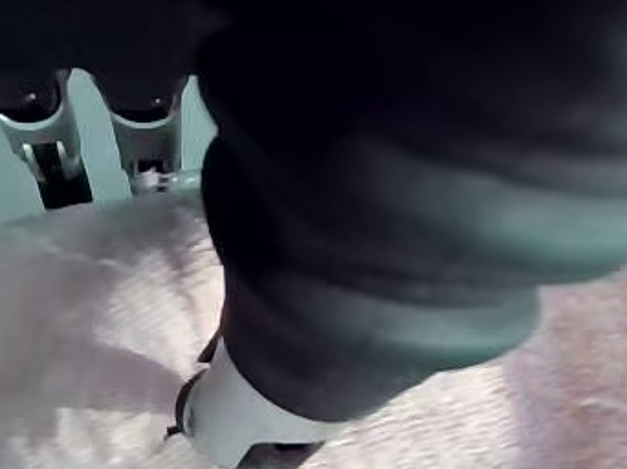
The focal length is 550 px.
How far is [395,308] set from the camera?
6.8 centimetres

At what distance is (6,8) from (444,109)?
0.062 metres

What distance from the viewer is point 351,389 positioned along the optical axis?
0.076m

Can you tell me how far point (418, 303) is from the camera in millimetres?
68

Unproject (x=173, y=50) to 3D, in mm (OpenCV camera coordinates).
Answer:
(-20, -25, 80)

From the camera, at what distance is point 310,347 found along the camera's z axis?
0.235 feet

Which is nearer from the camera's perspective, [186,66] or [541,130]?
[541,130]

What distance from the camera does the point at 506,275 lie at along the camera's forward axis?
0.066 meters

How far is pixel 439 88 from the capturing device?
0.182ft

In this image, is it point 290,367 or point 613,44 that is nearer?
point 613,44

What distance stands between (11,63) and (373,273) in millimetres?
68

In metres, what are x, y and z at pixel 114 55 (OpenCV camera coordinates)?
(-0.030, -0.027, 0.084)

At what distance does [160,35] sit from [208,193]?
0.074ft

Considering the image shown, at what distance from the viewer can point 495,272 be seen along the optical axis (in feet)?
0.215

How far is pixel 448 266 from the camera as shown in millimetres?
64

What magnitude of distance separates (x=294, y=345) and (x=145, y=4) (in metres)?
0.048

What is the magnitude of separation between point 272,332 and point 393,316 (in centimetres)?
1.6

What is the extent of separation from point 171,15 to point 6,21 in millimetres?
26

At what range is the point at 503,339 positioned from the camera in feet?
0.238

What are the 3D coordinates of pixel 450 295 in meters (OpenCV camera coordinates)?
(0.016, 0.008, 0.068)

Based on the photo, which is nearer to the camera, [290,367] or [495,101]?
[495,101]
